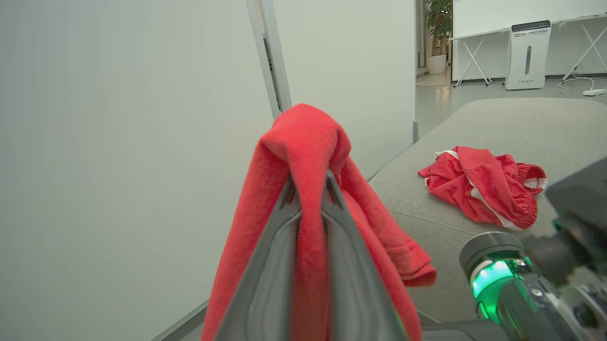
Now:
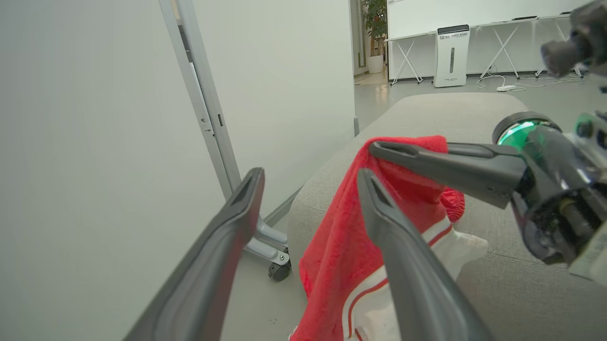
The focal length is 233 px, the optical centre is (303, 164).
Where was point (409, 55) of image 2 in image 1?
[477, 54]
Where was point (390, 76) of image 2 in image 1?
[453, 77]
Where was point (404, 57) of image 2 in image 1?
[471, 56]
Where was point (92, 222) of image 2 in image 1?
[191, 201]
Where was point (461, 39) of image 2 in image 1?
[540, 37]
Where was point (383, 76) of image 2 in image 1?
[445, 77]
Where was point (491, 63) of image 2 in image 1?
[576, 63]
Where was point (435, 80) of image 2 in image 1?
[507, 82]
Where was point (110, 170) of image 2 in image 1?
[207, 160]
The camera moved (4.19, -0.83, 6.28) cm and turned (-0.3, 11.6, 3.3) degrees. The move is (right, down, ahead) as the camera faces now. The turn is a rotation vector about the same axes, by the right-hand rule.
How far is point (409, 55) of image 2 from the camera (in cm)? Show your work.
Same point in image 1: (477, 54)
Lens distortion: small
With the camera's turn undone = (477, 54) rotated by (0.3, -11.6, -3.3) degrees = (407, 58)
Shift in y = 58 - 55 = 3 px, too small to triangulate
Depth by eye: about 353.0 cm
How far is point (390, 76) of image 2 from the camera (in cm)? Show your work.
Same point in image 1: (453, 77)
Lens distortion: small
With the camera's turn undone = (453, 77) rotated by (0.3, -11.6, -3.3) degrees = (389, 78)
Shift in y = 78 - 76 = 2 px, too small to triangulate
Depth by eye: about 386.0 cm
